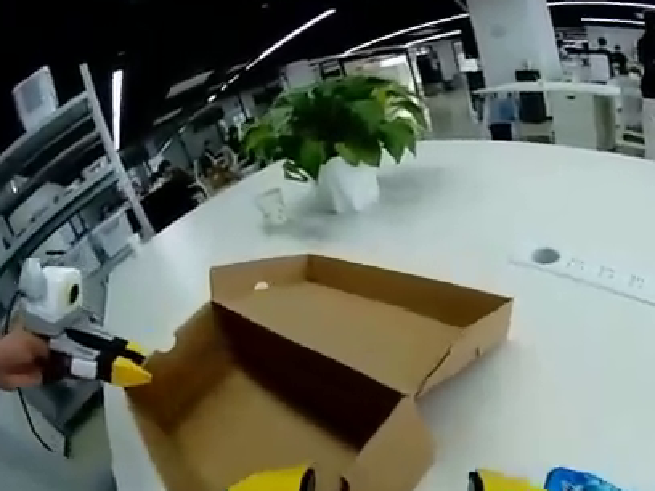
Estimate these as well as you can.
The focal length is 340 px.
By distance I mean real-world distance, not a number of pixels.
Distance of point column 240, row 212 relative to point column 188, row 79? Answer: Looks like 5.273m.
Distance, point column 278, row 268 to point column 275, row 61? Answer: They're about 6.098m apart.
Along the viewing direction, how far away is point column 469, row 158? Answer: Somewhere near 0.842m.
Point column 193, row 263 — depth? Answer: That's 0.843m.
Is point column 188, row 79 or point column 153, row 263 the nearer one? Answer: I'd say point column 153, row 263.
What's the z-distance of point column 275, row 61 from the camera? Answer: It's 5.444m away.
